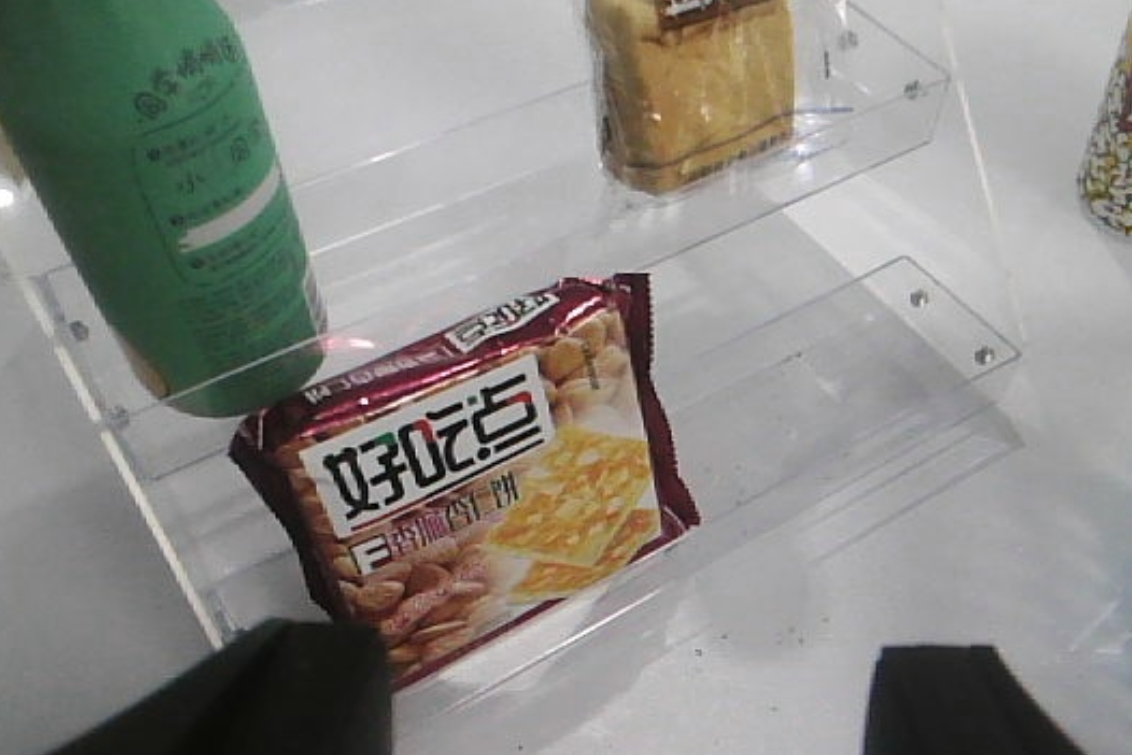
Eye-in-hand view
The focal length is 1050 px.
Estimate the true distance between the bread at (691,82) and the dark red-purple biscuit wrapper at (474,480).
6.6 in
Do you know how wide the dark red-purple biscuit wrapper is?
5.4 in
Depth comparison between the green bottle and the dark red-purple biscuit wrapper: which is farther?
the dark red-purple biscuit wrapper
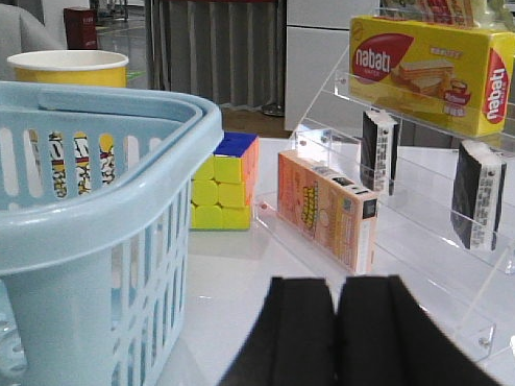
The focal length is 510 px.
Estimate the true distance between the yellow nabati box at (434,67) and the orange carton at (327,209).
6.8 in
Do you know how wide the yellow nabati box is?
3.5 in
